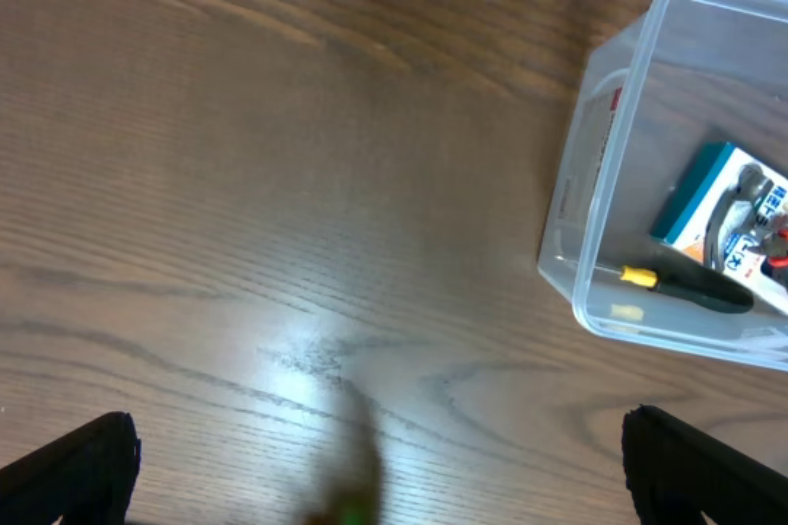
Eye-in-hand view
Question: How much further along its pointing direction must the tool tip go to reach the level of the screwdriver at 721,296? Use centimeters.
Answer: The screwdriver at 721,296 is 23.1 centimeters ahead.

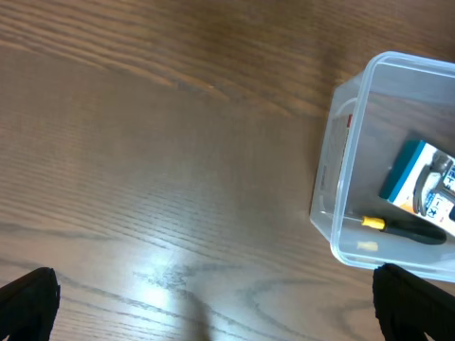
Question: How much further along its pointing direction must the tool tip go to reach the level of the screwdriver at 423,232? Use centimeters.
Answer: The screwdriver at 423,232 is 22.1 centimeters ahead.

